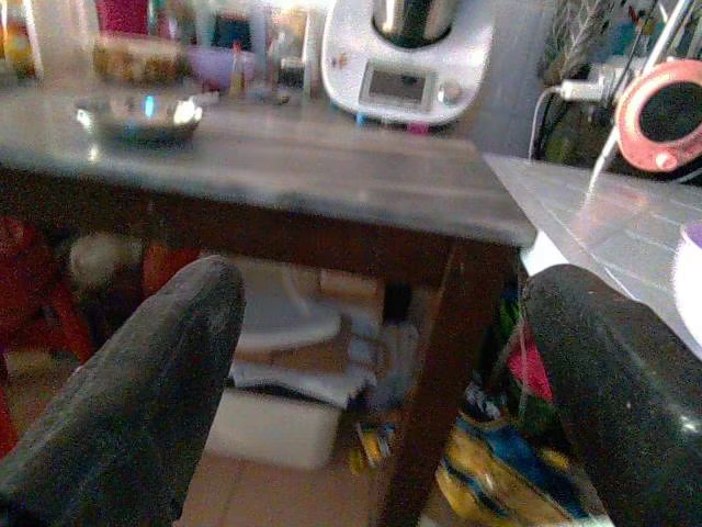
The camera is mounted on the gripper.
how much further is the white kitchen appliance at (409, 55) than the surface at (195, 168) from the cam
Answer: 318 millimeters.
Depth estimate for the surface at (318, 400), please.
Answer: 813 millimeters.
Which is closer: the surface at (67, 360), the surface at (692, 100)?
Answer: The surface at (692, 100).
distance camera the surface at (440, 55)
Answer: 743 millimeters.
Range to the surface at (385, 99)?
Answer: 736 millimeters.
